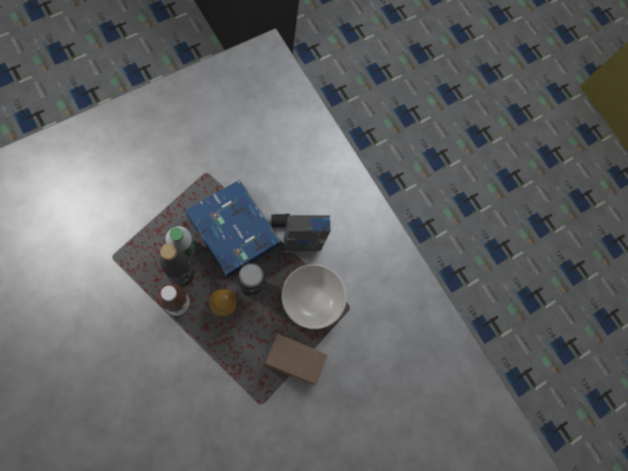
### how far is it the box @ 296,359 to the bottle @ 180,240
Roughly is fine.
0.4 meters

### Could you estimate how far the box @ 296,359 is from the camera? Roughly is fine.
1.2 meters

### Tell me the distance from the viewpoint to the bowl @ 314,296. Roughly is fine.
1.3 meters

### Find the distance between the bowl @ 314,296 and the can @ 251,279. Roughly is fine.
0.2 meters

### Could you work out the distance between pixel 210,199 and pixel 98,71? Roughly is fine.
1.2 meters

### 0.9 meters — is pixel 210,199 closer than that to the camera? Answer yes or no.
no

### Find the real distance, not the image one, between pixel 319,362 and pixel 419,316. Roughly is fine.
0.3 meters

